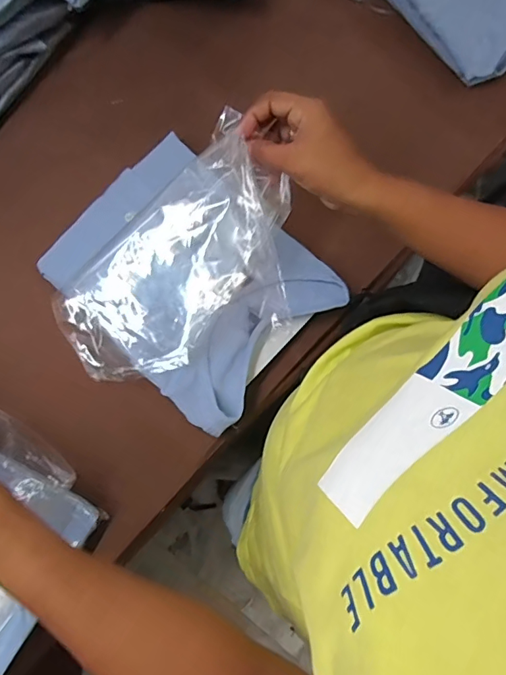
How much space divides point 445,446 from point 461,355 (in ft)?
0.183

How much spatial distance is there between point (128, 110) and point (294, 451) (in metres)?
0.472

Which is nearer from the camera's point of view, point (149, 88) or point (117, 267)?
point (117, 267)

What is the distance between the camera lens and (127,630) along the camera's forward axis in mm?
300

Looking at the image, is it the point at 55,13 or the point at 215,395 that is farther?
the point at 55,13

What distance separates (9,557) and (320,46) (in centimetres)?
63.9

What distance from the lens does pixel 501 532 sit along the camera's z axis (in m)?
0.157

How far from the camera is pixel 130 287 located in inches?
17.48

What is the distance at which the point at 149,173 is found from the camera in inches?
19.99

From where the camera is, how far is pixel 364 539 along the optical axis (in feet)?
0.588

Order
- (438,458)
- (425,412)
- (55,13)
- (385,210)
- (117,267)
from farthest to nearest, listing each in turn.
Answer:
(55,13) > (117,267) > (385,210) > (425,412) > (438,458)

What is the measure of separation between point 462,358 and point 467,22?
509mm

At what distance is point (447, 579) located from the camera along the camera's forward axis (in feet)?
0.506

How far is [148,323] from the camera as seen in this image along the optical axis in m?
0.453

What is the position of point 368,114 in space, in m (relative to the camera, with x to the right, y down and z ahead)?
(0.145, -0.279, 0.585)

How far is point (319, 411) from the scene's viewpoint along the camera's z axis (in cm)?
33.8

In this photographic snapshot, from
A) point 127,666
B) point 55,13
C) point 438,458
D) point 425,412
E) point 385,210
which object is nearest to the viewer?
point 438,458

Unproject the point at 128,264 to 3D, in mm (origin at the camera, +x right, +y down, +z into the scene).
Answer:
(-117, -69, 440)

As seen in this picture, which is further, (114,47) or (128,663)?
(114,47)

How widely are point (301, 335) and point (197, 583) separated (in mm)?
1072

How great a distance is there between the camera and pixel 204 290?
44.0 cm

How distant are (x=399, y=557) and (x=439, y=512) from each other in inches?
0.90

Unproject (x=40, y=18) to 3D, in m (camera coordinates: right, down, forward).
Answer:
(-0.238, -0.358, 0.523)
